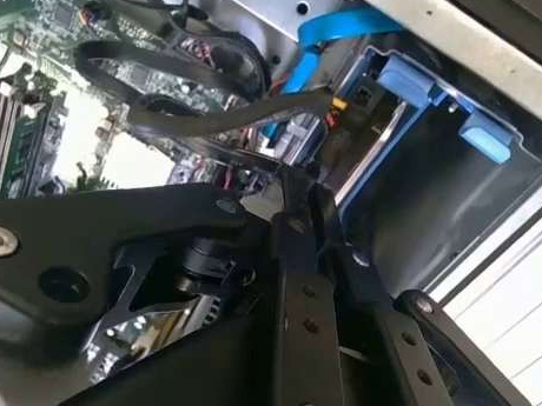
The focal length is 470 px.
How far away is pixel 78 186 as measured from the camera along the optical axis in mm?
364

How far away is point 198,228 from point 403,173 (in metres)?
0.197

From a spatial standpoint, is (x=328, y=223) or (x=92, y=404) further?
(x=328, y=223)

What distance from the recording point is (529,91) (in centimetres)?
12.6

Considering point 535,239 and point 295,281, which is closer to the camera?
point 295,281

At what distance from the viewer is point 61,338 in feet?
0.222

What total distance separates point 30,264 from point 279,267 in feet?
0.151

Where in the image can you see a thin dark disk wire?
(263, 113)

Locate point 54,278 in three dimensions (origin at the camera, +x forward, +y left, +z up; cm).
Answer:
(7.3, 3.4, -1.2)

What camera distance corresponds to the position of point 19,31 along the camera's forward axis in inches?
12.41

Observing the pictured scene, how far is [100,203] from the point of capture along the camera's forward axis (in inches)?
3.63

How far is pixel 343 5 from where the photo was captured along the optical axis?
7.52 inches

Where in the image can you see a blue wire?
(345, 28)

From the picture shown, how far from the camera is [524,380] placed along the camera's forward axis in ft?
1.244

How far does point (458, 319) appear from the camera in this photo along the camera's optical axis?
1.203ft

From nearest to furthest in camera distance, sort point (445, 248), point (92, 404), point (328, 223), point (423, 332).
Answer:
point (92, 404)
point (423, 332)
point (328, 223)
point (445, 248)

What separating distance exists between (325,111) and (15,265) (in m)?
0.108

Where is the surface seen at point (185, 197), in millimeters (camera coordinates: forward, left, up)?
(108, 19, 1)

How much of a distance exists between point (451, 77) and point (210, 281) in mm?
96
